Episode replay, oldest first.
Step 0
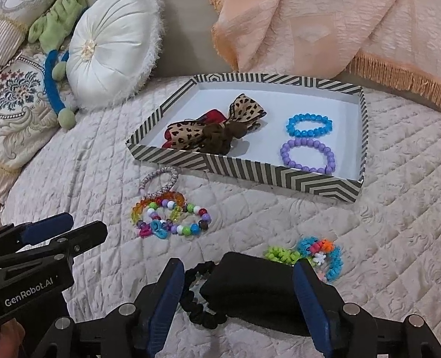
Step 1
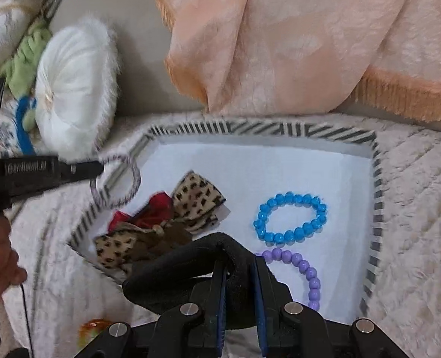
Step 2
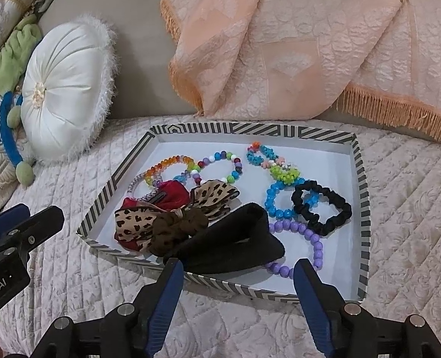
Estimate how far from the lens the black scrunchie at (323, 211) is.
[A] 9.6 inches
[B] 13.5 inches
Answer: [A] 9.6 inches
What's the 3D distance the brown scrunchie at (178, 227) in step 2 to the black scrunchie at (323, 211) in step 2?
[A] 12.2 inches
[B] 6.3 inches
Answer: [B] 6.3 inches
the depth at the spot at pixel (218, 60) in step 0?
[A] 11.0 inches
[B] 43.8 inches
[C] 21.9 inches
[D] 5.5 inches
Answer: [C] 21.9 inches
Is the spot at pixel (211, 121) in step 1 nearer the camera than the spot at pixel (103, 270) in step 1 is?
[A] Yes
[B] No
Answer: [B] No
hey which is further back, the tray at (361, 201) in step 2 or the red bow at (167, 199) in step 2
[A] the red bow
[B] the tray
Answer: [A] the red bow
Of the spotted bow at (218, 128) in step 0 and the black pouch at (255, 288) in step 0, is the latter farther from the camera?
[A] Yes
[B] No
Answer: [B] No
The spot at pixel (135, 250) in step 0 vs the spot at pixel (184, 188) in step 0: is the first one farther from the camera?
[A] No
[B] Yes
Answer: [A] No
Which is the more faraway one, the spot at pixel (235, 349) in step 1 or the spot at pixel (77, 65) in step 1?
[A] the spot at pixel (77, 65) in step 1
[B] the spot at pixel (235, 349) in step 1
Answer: [A] the spot at pixel (77, 65) in step 1
